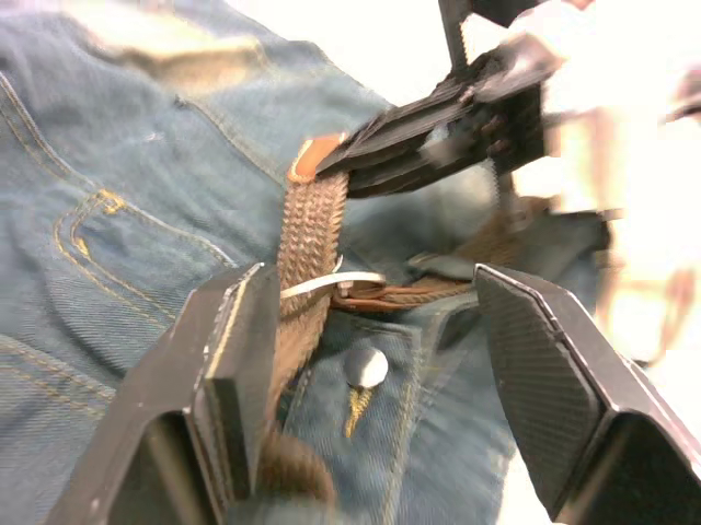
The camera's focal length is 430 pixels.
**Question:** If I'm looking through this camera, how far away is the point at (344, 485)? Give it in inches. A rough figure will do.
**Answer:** 5 in

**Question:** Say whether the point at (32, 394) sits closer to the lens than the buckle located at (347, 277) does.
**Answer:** yes

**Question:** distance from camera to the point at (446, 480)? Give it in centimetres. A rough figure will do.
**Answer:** 15 cm

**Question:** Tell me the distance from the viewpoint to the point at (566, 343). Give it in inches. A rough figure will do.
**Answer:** 3 in

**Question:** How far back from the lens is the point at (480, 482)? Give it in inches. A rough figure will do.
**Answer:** 6 in

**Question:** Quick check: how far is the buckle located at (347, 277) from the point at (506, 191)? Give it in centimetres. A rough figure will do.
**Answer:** 8 cm

